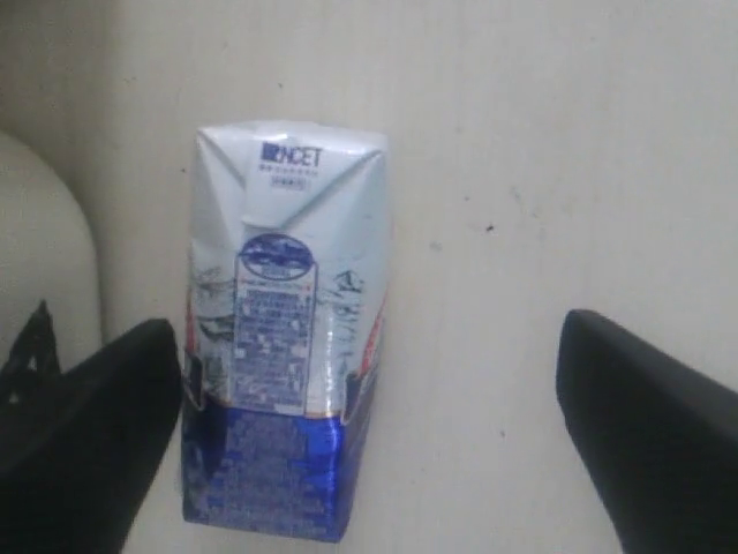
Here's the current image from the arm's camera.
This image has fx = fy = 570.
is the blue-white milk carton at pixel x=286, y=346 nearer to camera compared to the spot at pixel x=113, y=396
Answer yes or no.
No.
